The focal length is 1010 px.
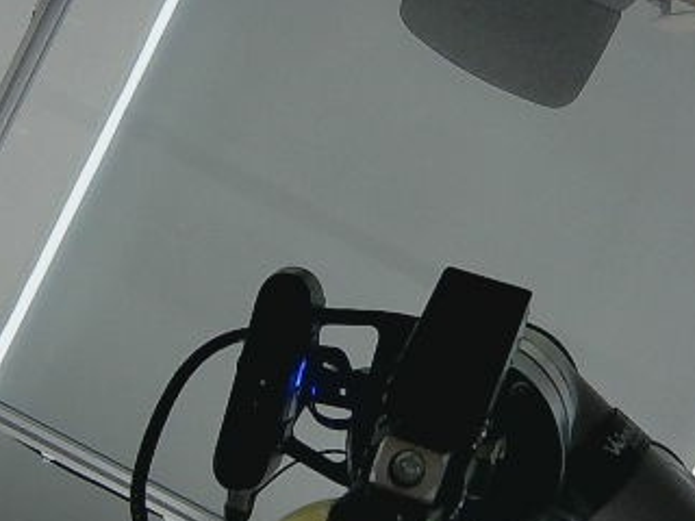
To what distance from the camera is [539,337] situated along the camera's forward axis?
45.4 centimetres

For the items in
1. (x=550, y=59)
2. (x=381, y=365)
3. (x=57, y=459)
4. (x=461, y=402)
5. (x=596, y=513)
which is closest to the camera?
(x=461, y=402)

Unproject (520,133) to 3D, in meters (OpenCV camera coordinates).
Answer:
(0.422, -0.311, 2.481)

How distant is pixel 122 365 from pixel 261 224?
0.507m

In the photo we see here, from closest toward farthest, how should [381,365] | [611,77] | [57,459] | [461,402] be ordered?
[461,402], [381,365], [57,459], [611,77]

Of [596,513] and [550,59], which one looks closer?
[596,513]

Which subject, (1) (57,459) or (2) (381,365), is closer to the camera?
(2) (381,365)

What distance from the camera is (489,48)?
2.102 meters

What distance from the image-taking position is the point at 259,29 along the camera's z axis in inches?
98.51

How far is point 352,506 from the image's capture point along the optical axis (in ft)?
0.778

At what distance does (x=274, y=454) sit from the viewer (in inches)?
15.44

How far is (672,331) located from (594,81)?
0.635 metres

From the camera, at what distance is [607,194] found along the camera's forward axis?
2.475 meters

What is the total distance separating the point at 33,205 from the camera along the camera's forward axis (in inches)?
100.24

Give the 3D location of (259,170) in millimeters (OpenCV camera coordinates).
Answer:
(-221, -226, 2522)

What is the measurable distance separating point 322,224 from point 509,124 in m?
0.520

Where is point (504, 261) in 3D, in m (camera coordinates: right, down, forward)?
(0.386, 0.002, 2.497)

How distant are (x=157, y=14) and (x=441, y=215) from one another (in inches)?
34.31

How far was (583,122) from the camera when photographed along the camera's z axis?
2.469m

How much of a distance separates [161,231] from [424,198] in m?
0.666

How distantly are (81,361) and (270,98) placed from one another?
2.704 feet

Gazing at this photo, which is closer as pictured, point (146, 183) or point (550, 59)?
point (550, 59)

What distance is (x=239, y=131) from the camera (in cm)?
251.8
